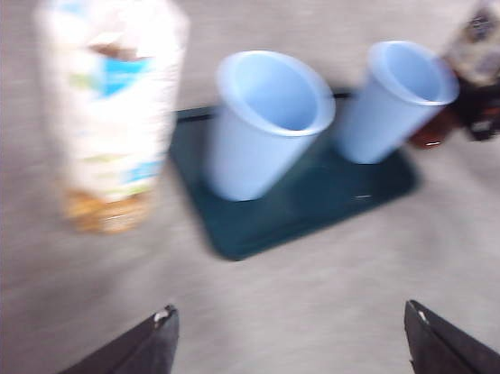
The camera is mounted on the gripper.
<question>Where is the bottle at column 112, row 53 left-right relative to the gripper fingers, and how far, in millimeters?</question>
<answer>left 84</answer>
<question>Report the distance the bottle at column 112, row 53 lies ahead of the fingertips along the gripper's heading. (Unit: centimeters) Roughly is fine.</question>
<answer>10</answer>
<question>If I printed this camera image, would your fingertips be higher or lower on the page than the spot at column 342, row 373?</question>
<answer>Higher</answer>
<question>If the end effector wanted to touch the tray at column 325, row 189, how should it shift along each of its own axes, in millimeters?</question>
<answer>right 33, down 51, forward 302</answer>
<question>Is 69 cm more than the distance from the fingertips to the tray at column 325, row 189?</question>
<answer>Yes</answer>
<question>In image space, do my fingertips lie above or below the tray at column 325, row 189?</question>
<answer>Below</answer>
